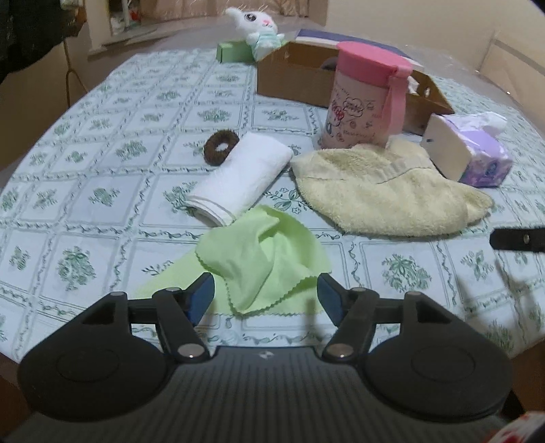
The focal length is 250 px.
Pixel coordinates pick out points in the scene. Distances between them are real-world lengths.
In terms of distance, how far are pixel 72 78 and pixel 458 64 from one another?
2320 millimetres

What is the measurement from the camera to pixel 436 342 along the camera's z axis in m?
0.05

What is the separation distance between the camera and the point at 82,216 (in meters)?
0.22

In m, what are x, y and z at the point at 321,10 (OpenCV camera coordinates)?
(0.339, -1.265, 1.162)

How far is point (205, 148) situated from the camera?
27.8 centimetres

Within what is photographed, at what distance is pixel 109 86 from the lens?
45.2cm

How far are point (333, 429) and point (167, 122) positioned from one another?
1.272 feet

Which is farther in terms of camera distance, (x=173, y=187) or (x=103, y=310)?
(x=173, y=187)

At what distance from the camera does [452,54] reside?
3.547 ft

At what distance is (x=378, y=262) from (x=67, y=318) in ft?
0.91

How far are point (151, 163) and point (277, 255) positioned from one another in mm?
191

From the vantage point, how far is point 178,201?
0.791 ft

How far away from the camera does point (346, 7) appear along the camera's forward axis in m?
1.00

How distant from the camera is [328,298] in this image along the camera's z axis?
11.9 cm

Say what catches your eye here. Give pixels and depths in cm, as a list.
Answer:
- crumpled light-green cloth [262, 258]: 18.5 cm
- pink lidded cup [364, 99]: 23.8 cm
- rolled white towel [242, 177]: 23.5 cm
- pale yellow towel [385, 194]: 22.5 cm
- white plush rabbit [258, 30]: 47.6 cm
- counter [102, 163]: 27.7 cm

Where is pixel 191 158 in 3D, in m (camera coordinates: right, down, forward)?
(-0.087, -0.067, 0.285)

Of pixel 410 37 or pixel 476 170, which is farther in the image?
pixel 410 37

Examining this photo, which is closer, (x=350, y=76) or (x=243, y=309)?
(x=243, y=309)
